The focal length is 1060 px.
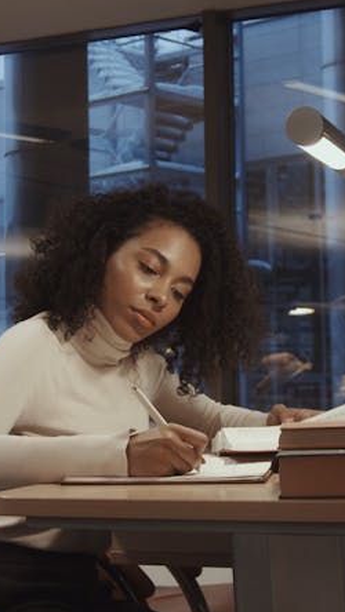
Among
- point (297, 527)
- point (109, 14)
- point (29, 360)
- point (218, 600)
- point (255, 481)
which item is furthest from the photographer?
point (109, 14)

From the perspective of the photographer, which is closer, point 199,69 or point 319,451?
point 319,451

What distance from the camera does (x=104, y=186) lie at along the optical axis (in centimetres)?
400

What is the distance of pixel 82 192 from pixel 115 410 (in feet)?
7.44

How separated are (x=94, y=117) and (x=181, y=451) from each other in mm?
2831

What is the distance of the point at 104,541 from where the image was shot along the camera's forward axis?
62.4 inches

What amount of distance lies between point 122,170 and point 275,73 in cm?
67

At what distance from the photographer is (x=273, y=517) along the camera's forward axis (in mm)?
1067

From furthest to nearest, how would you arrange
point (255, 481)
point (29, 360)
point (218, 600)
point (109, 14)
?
point (109, 14) → point (218, 600) → point (29, 360) → point (255, 481)

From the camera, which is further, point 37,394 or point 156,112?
point 156,112

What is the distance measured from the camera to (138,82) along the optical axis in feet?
13.1

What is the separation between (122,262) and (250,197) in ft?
6.28

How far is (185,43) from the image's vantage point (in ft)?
12.8

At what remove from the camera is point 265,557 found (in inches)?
43.0

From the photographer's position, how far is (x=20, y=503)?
1170 millimetres

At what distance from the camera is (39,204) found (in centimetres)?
411

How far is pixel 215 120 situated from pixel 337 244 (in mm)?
620

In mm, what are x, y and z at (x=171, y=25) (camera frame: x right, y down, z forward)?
(-3, -1048, 3920)

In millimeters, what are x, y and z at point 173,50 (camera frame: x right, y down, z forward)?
(2, -957, 3931)

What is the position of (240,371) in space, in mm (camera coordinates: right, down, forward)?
(238, 227, 3708)

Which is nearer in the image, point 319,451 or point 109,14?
point 319,451

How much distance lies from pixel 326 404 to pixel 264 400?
23 centimetres

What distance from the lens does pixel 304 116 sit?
1.68 m
